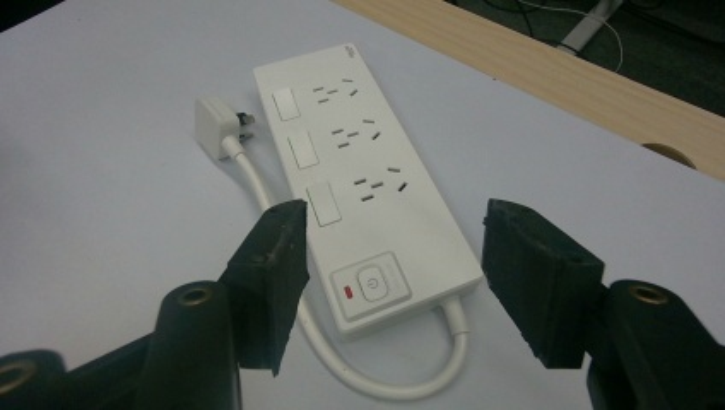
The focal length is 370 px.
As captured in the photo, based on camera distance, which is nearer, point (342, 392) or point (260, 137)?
point (342, 392)

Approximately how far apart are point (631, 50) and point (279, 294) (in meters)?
1.64

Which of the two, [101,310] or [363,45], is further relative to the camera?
[363,45]

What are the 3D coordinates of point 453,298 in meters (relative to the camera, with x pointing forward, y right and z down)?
(0.206, 0.051, 0.052)

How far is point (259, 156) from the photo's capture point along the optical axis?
10.95 inches

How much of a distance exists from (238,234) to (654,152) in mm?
302

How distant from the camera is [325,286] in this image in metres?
0.20

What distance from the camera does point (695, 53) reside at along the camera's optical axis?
1.27 metres

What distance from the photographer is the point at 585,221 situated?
24.4cm

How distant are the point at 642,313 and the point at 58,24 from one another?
497 mm

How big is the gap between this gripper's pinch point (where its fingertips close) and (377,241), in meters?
0.10

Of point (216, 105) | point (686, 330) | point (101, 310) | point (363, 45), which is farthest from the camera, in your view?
point (363, 45)

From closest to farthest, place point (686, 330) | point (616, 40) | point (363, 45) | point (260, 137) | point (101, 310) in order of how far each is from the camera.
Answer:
point (686, 330)
point (101, 310)
point (260, 137)
point (363, 45)
point (616, 40)

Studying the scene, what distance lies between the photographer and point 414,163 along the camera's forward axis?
0.24 meters

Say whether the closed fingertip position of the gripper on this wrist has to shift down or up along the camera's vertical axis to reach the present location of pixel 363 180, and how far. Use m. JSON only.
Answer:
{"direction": "up", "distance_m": 0.022}

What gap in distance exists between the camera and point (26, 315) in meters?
0.22

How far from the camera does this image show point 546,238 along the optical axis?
0.08 m

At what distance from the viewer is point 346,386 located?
0.654 ft

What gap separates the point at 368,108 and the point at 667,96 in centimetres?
27.7

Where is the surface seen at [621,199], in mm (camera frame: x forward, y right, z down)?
(252, 178, -4)

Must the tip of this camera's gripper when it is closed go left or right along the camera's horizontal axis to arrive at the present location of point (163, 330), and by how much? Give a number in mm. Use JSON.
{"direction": "left", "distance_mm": 41}

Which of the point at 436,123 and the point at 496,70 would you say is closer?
the point at 436,123

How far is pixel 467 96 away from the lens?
304mm

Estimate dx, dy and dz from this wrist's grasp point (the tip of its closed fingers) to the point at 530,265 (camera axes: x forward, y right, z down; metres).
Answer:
(-0.034, 0.027, 0.006)

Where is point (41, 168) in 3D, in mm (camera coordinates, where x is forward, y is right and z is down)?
(277, -240, -27)

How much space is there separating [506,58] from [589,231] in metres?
0.20

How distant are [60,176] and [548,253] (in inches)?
12.93
